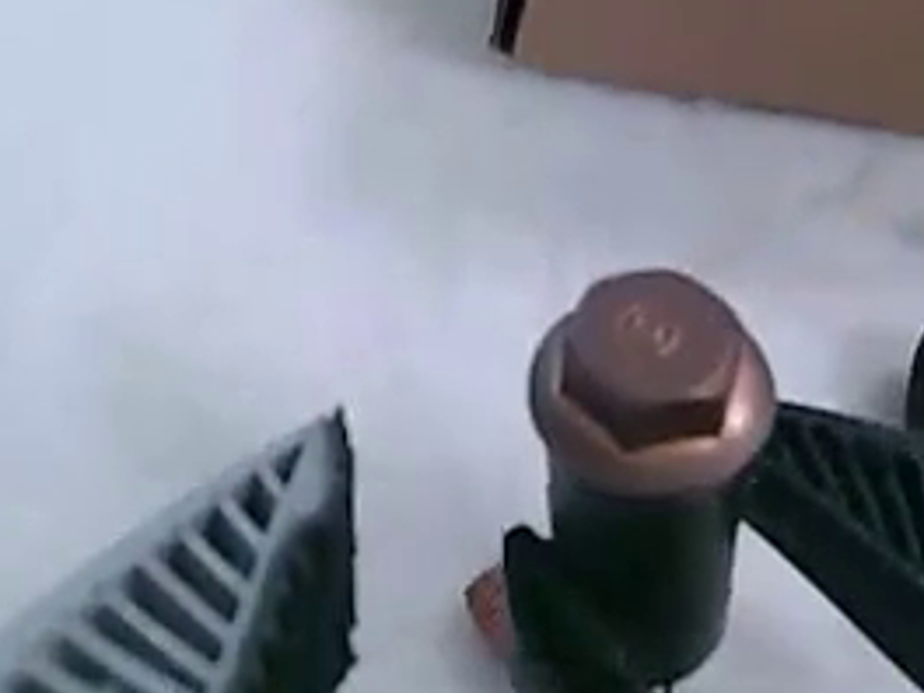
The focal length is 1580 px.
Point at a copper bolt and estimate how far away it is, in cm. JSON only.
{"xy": [649, 383], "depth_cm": 11.8}
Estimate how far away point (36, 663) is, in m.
0.10
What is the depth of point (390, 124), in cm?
22.9
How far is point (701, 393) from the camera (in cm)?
11.7
